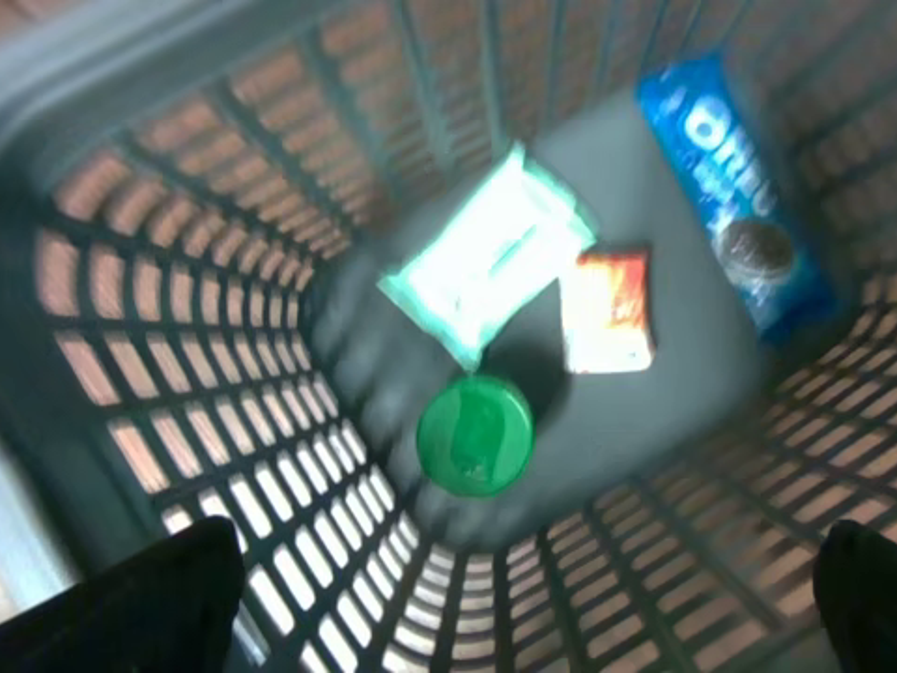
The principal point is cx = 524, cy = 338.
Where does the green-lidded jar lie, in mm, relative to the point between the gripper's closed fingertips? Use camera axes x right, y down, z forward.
(-26, 12, 237)
